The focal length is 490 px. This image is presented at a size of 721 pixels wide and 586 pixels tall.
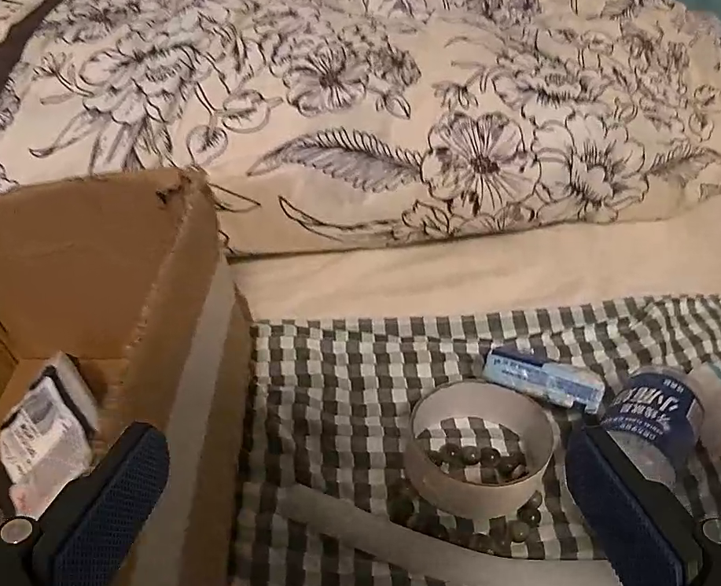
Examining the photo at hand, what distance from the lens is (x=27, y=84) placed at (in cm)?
32.8

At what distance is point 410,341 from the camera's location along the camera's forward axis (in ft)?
1.112

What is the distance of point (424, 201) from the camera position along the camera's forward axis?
0.377 m

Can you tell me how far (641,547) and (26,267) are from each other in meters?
0.339

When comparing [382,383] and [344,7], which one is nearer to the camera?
[382,383]

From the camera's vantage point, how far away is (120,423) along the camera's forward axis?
126 millimetres

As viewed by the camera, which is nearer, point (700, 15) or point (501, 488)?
point (501, 488)

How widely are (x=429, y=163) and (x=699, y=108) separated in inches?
13.52

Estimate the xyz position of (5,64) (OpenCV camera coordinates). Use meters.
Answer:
(-0.330, -0.211, 0.323)

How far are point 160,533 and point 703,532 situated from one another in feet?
0.487

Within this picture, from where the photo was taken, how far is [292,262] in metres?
0.412

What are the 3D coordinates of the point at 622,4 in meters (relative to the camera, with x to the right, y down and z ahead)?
(0.316, -0.349, 0.447)

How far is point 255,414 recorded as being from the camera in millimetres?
296

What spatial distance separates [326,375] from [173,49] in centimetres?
29.9

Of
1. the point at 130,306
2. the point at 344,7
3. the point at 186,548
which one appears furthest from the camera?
the point at 344,7

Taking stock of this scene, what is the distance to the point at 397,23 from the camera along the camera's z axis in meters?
0.423

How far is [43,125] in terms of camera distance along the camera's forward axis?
329mm
